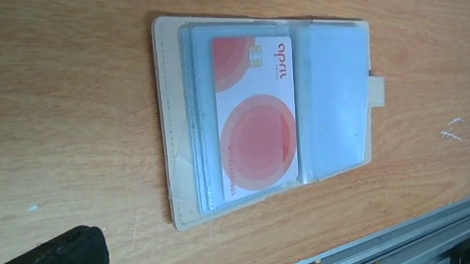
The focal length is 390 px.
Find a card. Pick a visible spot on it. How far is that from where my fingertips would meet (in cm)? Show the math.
Where the fingertips would meet: at (287, 249), depth ~ 9.5 cm
Card: at (253, 77), depth ~ 21.0 cm
Forward = object depth - fingertip depth = 21.0 - 9.5 = 11.5 cm
Right of the fingertips ~ -1.7 cm
Down from the fingertips ~ -5.2 cm
Total distance = sqrt(forward**2 + right**2 + down**2) = sqrt(11.5**2 + (-1.7)**2 + (-5.2)**2) = 12.7 cm
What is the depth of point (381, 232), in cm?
31.8
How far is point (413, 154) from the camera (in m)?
0.337
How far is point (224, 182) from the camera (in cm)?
20.3
